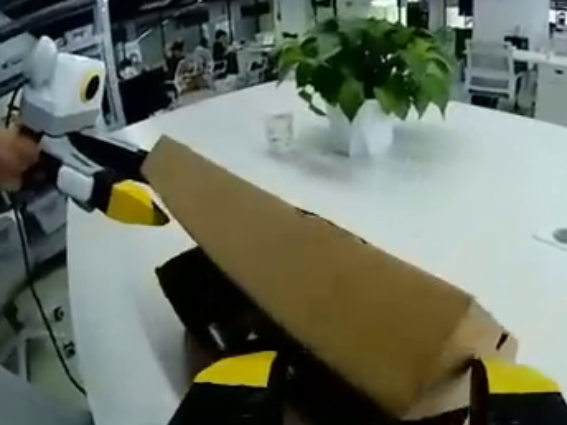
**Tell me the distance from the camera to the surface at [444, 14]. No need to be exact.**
It's 16 ft away.

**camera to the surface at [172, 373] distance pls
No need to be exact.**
Roughly 1 ft from the viewpoint.

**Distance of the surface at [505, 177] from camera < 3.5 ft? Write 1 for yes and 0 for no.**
1

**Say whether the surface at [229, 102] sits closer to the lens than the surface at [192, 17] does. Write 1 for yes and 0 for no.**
1

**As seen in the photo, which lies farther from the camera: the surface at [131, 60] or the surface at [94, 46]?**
The surface at [131, 60].

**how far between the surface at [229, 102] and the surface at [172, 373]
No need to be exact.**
About 4 ft, straight-line.

